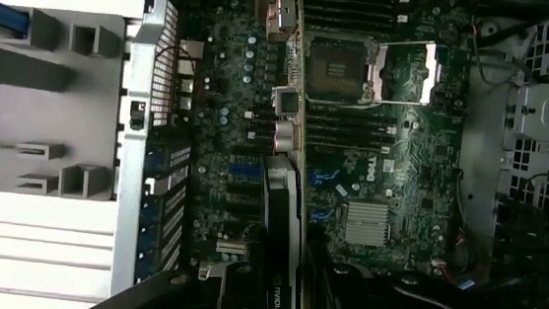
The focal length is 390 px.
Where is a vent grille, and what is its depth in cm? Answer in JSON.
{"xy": [162, 101], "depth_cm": 35.4}
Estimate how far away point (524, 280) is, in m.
0.357
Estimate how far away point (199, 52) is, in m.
0.385
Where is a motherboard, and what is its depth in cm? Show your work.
Location: (383, 91)
Opposite edges: (184, 126), (461, 129)
Apparent size = √((461 - 184)² + (129 - 126)²) = 277 px
Real size ≈ 29.8 cm
Distance = focal length × real size / apparent size = 390 × 29.8 / 277 = 42.0 cm
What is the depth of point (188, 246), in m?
0.420
